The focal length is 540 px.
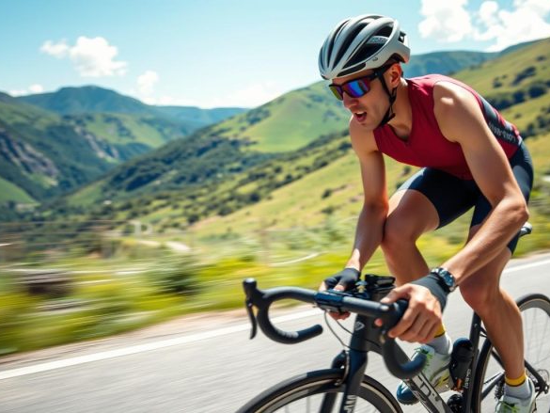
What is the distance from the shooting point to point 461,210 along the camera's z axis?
2588 mm

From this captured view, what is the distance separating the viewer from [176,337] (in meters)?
4.17

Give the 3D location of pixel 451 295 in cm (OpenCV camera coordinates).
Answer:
(184, 93, 553)

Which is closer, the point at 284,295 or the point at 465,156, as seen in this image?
the point at 284,295

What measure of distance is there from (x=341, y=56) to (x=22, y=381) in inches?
105

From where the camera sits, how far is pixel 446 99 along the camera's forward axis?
6.62 ft

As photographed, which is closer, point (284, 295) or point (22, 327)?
point (284, 295)

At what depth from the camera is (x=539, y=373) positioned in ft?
8.78

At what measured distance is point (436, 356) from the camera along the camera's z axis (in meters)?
2.22

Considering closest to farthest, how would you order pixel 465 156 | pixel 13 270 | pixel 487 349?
pixel 465 156, pixel 487 349, pixel 13 270

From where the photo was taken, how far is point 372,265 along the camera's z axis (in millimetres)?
7539

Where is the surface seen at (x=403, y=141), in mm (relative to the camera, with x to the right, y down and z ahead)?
(544, -274, 2248)

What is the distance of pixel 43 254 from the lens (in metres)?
6.05

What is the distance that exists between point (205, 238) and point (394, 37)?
23.3 feet

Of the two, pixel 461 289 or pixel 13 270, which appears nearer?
pixel 461 289

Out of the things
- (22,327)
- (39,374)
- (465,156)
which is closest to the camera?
(465,156)

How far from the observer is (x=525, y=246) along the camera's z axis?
29.1 ft

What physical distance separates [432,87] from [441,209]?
63 centimetres

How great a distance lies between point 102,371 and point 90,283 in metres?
1.88

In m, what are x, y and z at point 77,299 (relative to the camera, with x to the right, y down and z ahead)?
(-1.72, 0.81, 4.74)

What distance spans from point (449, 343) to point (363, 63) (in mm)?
1238

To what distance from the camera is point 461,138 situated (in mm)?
1981

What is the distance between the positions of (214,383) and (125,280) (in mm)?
2462
